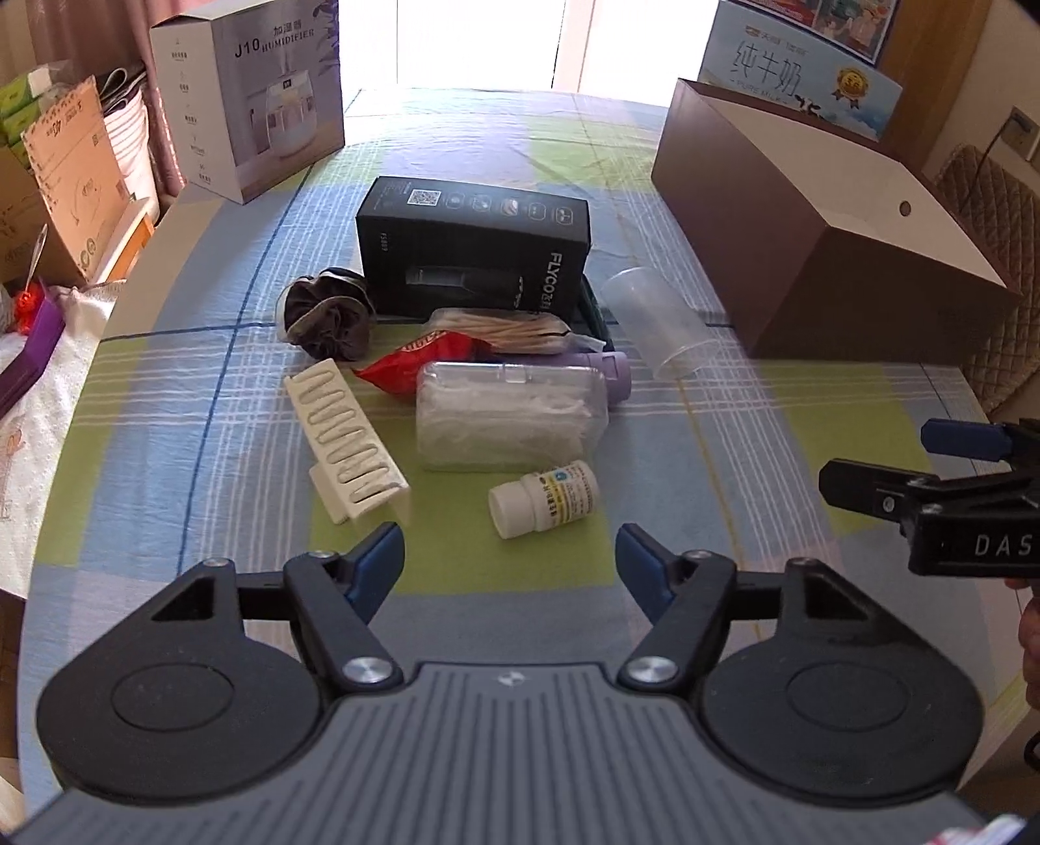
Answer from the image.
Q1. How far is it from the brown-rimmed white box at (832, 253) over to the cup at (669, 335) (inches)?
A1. 4.6 inches

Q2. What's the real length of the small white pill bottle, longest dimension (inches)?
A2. 2.0 inches

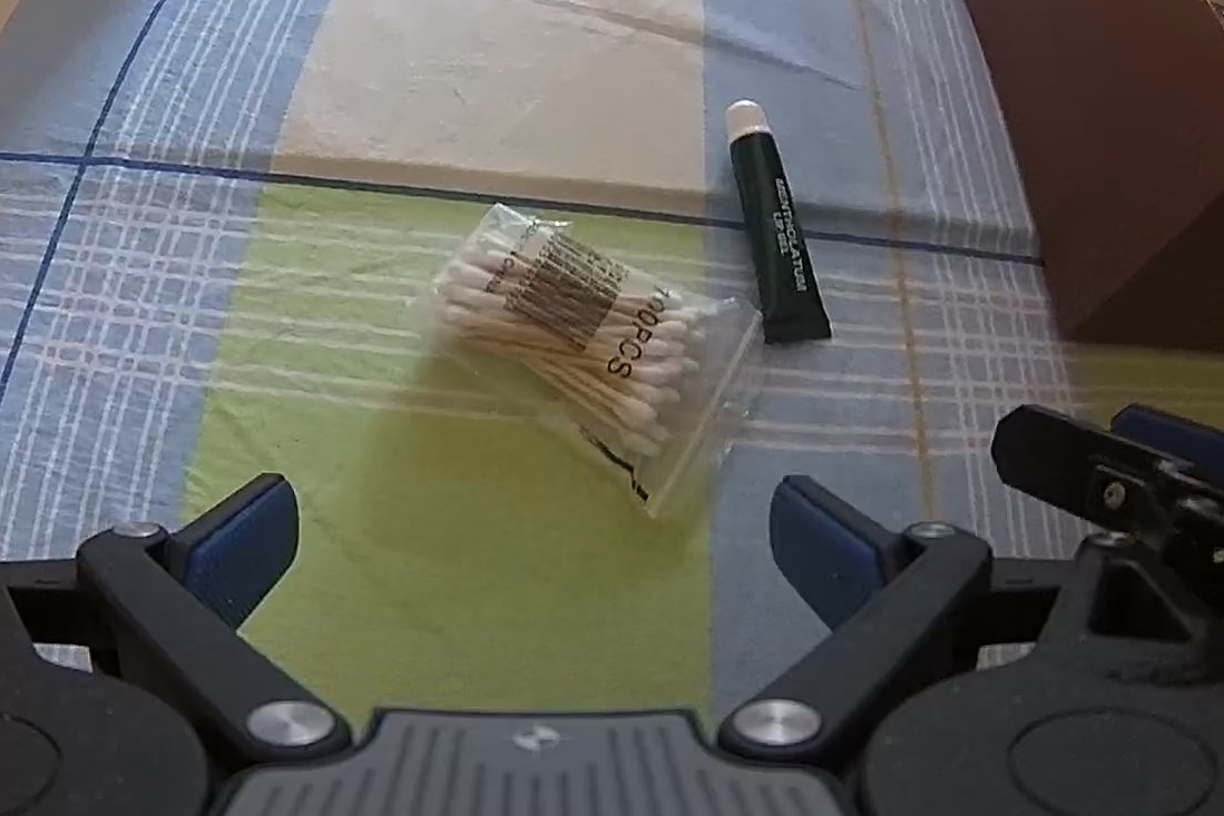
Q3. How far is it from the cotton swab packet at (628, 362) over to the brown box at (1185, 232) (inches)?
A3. 6.8 inches

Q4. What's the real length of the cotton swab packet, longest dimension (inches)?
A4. 3.7 inches

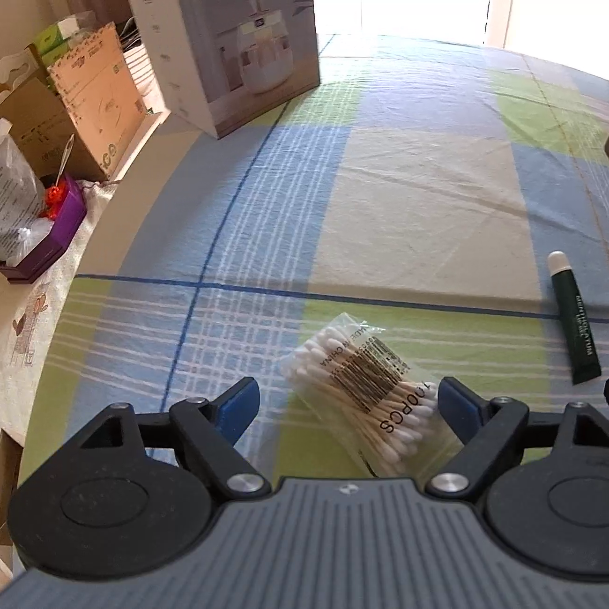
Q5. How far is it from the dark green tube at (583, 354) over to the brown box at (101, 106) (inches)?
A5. 45.4 inches

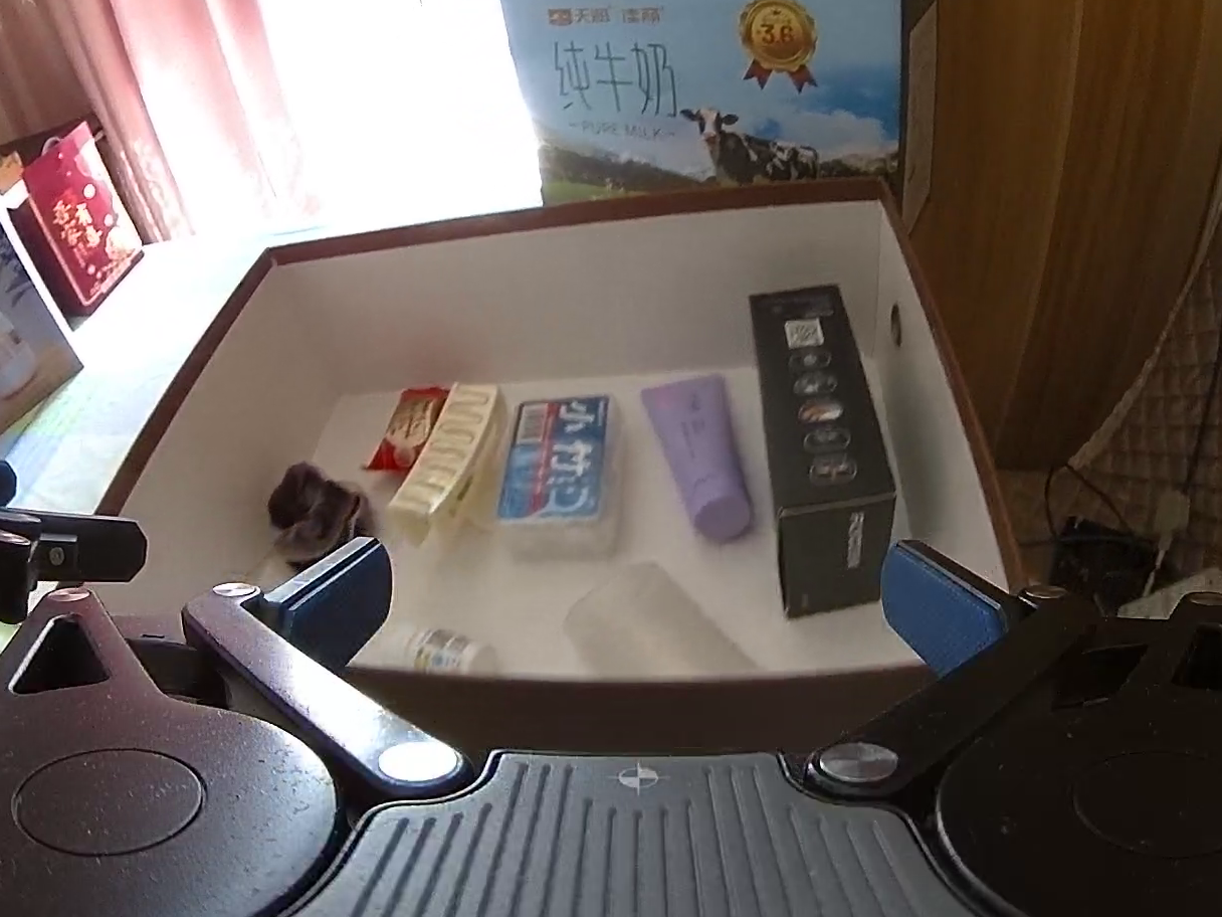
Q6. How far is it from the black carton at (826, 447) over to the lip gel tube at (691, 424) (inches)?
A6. 4.4 inches

